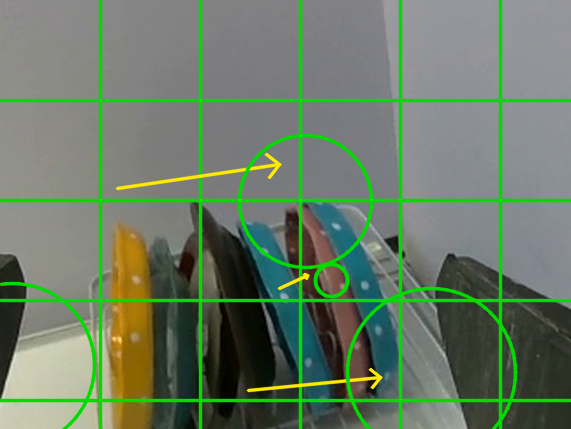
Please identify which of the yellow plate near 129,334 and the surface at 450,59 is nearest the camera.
yellow plate near 129,334

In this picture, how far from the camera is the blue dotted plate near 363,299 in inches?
22.7

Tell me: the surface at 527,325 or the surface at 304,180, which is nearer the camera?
surface at 527,325

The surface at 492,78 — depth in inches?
23.3

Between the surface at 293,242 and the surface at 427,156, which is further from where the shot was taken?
surface at 427,156

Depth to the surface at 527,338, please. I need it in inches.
4.1

